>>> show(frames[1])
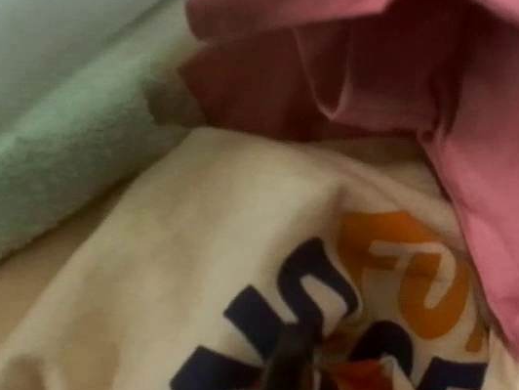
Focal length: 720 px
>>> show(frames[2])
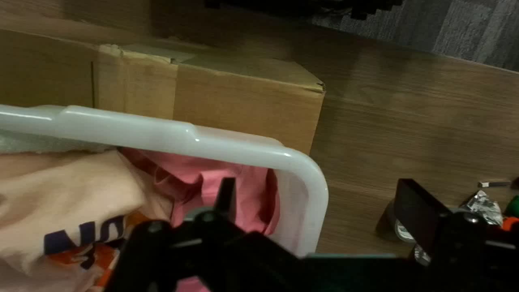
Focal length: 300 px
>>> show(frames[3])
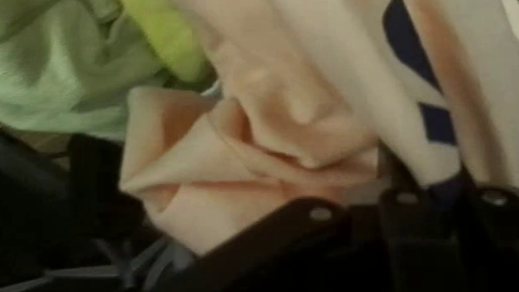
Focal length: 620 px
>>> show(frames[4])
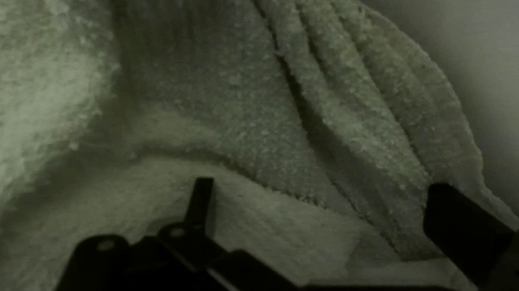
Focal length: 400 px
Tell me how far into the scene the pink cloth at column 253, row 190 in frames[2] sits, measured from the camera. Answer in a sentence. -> Measured from the camera, the pink cloth at column 253, row 190 in frames[2] is 26.3 centimeters away.
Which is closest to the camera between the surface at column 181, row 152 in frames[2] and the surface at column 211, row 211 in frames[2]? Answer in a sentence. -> Between the surface at column 181, row 152 in frames[2] and the surface at column 211, row 211 in frames[2], the one more in the foreground is the surface at column 211, row 211 in frames[2].
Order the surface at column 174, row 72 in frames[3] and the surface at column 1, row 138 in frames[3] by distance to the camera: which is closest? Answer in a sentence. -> Of the surface at column 174, row 72 in frames[3] and the surface at column 1, row 138 in frames[3], the camera is closer to the surface at column 174, row 72 in frames[3].
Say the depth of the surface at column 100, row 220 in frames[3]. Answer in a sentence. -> The camera depth at the surface at column 100, row 220 in frames[3] is 94.6 centimeters.
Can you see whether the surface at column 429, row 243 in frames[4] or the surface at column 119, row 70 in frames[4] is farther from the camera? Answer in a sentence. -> Depth comparison of the surface at column 429, row 243 in frames[4] and the surface at column 119, row 70 in frames[4]: the farther is the surface at column 429, row 243 in frames[4].
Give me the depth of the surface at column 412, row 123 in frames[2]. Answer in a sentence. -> The surface at column 412, row 123 in frames[2] has a depth from the camera of 55.4 centimeters.
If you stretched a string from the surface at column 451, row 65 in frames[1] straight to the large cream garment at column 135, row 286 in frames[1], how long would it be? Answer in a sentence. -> The direct distance between the surface at column 451, row 65 in frames[1] and the large cream garment at column 135, row 286 in frames[1] works out to 9.7 centimeters.
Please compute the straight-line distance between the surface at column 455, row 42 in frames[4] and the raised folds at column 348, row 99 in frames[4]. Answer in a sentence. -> The straight-line distance between the surface at column 455, row 42 in frames[4] and the raised folds at column 348, row 99 in frames[4] is 3.5 centimeters.
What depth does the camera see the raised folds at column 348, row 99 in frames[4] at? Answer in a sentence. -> Measured from the camera, the raised folds at column 348, row 99 in frames[4] is 13.6 centimeters away.
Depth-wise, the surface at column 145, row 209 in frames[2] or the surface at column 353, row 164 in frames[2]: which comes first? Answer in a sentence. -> Of the surface at column 145, row 209 in frames[2] and the surface at column 353, row 164 in frames[2], the camera is closer to the surface at column 145, row 209 in frames[2].
